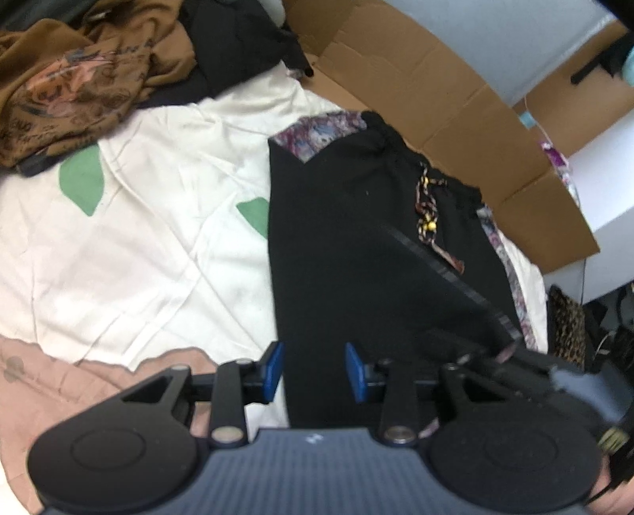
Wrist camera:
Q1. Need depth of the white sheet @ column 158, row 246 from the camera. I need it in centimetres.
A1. 21.0 centimetres

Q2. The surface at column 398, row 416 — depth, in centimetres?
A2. 6.3 centimetres

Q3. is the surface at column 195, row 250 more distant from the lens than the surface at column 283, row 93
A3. no

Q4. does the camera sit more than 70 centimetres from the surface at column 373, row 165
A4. no

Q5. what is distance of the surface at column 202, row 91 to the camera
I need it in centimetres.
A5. 26.8 centimetres

